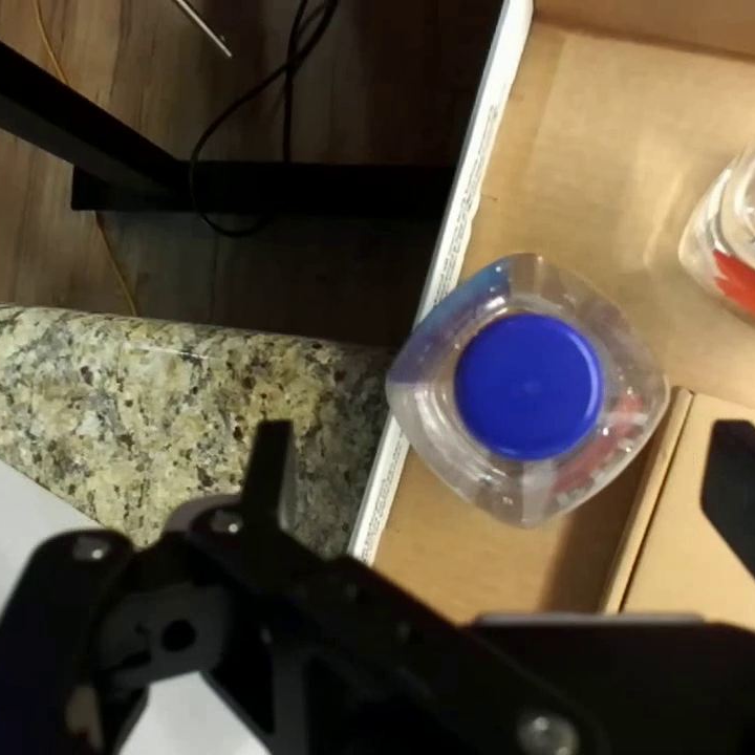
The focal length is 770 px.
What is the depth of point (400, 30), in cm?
123.3
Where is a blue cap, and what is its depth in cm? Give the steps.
Location: (527, 368)
Endpoints: (454, 386), (603, 386)
Size in pixels = 603 - 454 = 149 px
Actual size ≈ 2.9 cm
Depth = focal length * actual size / size in pixels = 770 * 2.9 / 149 = 15.0 cm
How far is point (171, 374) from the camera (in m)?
0.363
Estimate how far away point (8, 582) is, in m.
0.272
